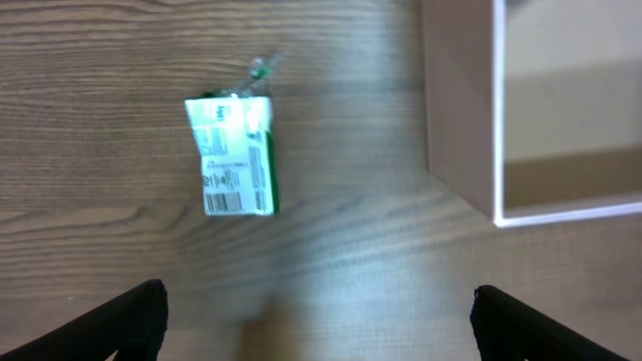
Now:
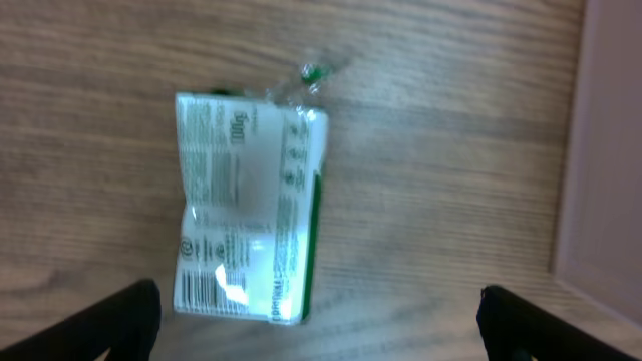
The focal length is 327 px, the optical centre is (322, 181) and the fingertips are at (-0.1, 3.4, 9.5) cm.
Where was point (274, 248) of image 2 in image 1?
[251, 174]
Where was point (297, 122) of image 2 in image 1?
[250, 106]
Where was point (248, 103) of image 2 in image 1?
[223, 99]
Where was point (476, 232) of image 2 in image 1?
[377, 153]
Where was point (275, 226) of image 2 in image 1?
[249, 163]
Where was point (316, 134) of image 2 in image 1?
[263, 110]
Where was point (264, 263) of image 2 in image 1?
[247, 183]
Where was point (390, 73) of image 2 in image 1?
[306, 63]
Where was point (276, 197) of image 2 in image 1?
[247, 147]
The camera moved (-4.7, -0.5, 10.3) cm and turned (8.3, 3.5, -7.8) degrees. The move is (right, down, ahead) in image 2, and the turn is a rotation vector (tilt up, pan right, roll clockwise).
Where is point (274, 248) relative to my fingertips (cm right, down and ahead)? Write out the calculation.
Same point in image 1: (251, 174)
Lens distortion: small
Without the rotation = (251, 174) rotated by (-8.3, -3.5, 7.8) degrees = (228, 210)
Shift in x = 228 - 274 = -46 px
Pixels from centre = 228 - 322 = -94 px
Depth = (focal length * move right - pixels from centre * move ahead) / shift = (327 * (-4.7) - (-94) * 10.3) / (-46) = (-1536.9 - (-968.2)) / (-46) = -568.7 / (-46) = 12.4 cm
Right of the camera = (x - centre x) * depth / focal length = (274 - 322) * 12.4 / 327 = -1.8 cm
Down from the camera = (y - centre y) * depth / focal length = (248 - 181) * 12.4 / 327 = 2.5 cm
Offset = (right, down, depth) - fingertips = (-1.8, 2.5, 12.4) - (-0.1, 3.4, 9.5) = (-1.7, -0.9, 2.9) cm
Between the fingers? no
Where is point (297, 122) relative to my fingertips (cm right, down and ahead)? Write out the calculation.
Same point in image 1: (250, 106)
Lens distortion: small
Without the rotation = (250, 106) rotated by (-8.3, -3.5, 7.8) degrees = (238, 143)
Shift in x = 238 - 297 = -59 px
Pixels from centre = 238 - 322 = -84 px
Depth = (focal length * move right - pixels from centre * move ahead) / shift = (327 * (-4.7) - (-84) * 10.3) / (-59) = (-1536.9 - (-865.2)) / (-59) = -671.7 / (-59) = 11.4 cm
Right of the camera = (x - centre x) * depth / focal length = (297 - 322) * 11.4 / 327 = -0.9 cm
Down from the camera = (y - centre y) * depth / focal length = (122 - 181) * 11.4 / 327 = -2.1 cm
Offset = (right, down, depth) - fingertips = (-0.9, -2.1, 11.4) - (-0.1, 3.4, 9.5) = (-0.8, -5.5, 1.9) cm
Between the fingers? no
